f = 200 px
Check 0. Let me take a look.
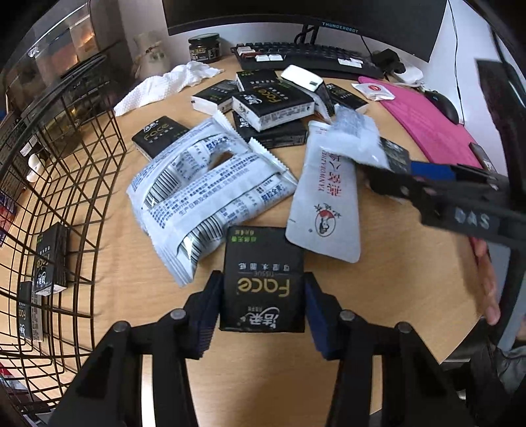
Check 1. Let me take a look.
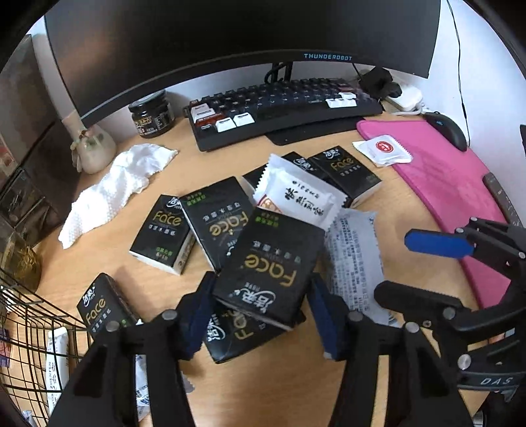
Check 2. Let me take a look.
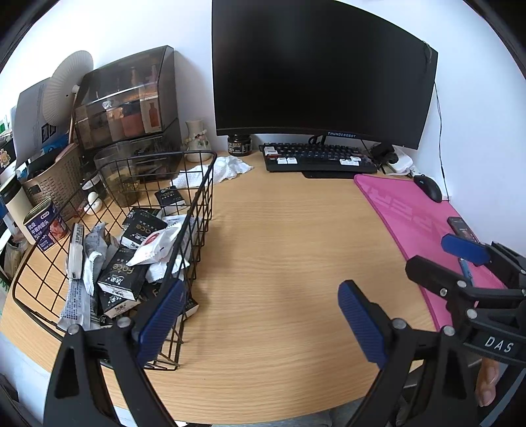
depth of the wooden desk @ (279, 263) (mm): 274
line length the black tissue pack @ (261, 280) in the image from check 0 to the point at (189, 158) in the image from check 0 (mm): 99
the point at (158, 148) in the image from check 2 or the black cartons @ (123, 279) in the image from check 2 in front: black cartons @ (123, 279) in the image from check 2
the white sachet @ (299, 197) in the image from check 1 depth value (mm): 134
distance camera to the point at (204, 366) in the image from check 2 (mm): 168
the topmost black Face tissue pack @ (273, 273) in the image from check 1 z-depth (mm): 105
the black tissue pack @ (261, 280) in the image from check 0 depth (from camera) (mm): 106
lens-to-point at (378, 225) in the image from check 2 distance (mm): 332
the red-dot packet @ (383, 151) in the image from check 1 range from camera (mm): 195
